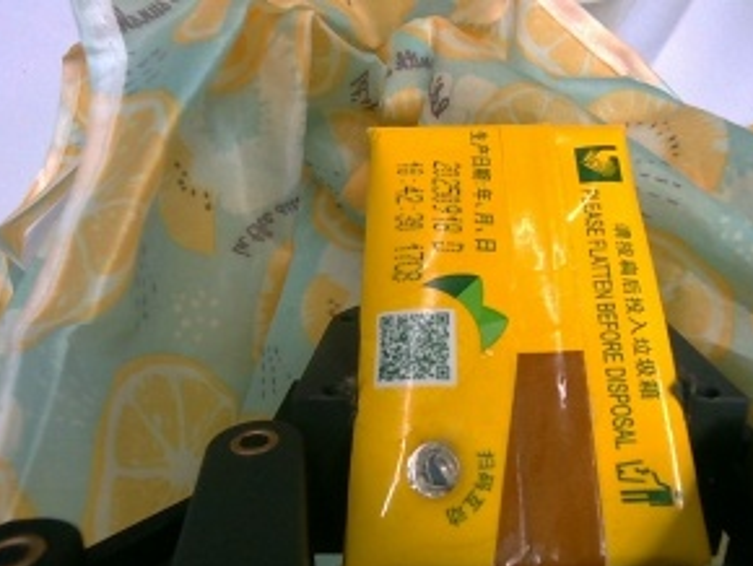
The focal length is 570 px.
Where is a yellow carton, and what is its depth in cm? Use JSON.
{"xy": [525, 479], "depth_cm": 6.9}
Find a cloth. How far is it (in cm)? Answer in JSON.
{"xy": [170, 276], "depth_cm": 12.0}
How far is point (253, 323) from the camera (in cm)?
13.9
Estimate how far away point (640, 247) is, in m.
0.083
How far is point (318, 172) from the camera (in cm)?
18.1
